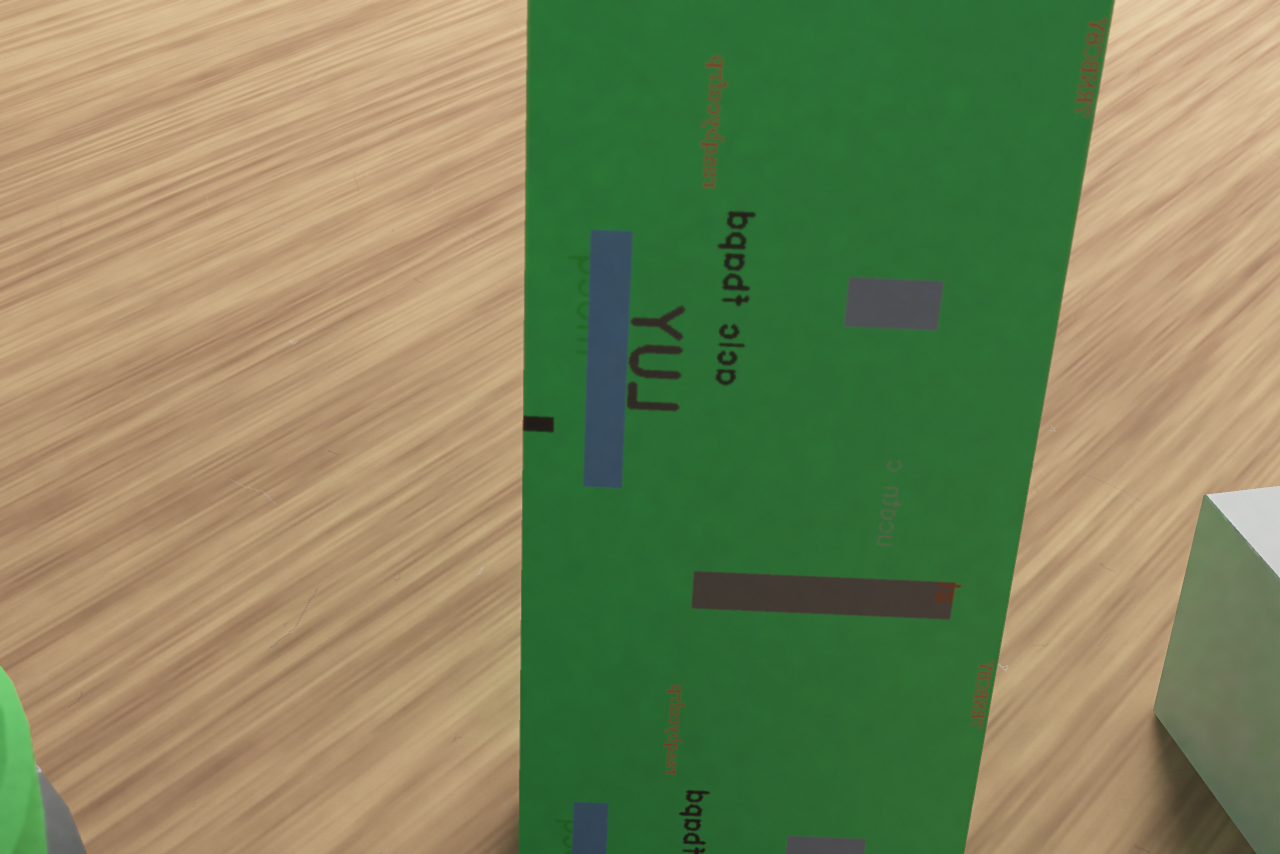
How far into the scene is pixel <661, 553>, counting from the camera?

The depth is 27 cm.

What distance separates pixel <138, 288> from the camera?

55 cm.

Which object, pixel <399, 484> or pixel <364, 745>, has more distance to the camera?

My answer is pixel <399, 484>.

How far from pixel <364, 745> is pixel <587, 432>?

15 cm or so.

